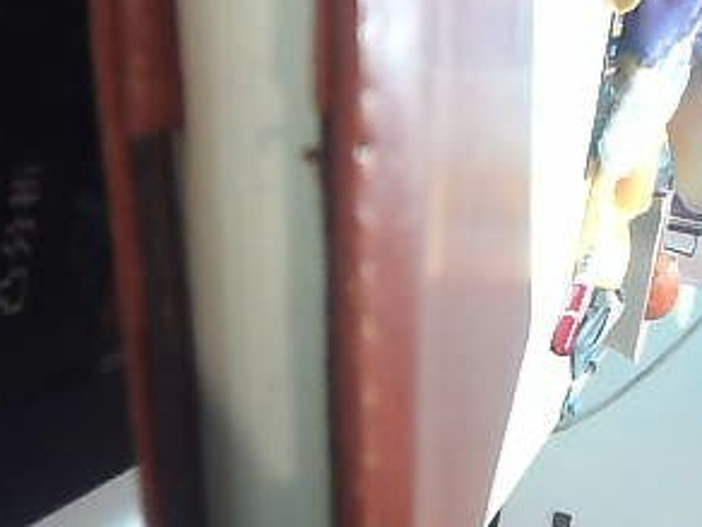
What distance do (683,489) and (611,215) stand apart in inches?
171.47

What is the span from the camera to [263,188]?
6.7cm

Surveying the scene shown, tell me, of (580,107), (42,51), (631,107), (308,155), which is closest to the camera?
(308,155)

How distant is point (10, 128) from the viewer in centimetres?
13.1

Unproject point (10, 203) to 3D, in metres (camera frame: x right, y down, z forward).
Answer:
(-0.041, -0.007, 0.135)

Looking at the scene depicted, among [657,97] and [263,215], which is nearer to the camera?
[263,215]

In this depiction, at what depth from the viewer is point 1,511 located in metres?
0.151

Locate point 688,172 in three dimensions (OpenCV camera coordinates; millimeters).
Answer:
(296, -80, 938)

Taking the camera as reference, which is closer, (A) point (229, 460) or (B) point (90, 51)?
(A) point (229, 460)

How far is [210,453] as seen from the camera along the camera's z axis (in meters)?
0.074

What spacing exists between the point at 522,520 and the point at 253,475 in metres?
5.197

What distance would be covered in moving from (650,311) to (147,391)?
3.422 feet

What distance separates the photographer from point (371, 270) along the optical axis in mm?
73

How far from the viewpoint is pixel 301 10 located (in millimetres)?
65

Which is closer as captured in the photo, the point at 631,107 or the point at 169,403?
the point at 169,403

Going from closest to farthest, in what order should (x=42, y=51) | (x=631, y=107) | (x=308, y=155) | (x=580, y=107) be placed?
1. (x=308, y=155)
2. (x=42, y=51)
3. (x=580, y=107)
4. (x=631, y=107)

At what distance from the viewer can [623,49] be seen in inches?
33.69

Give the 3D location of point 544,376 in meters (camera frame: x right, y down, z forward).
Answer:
(0.147, 0.086, 0.830)

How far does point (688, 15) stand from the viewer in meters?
0.851

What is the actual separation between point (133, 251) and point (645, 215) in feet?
3.145

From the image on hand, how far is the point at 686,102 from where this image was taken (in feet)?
3.006

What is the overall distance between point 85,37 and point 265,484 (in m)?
0.085

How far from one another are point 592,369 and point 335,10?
1028 millimetres
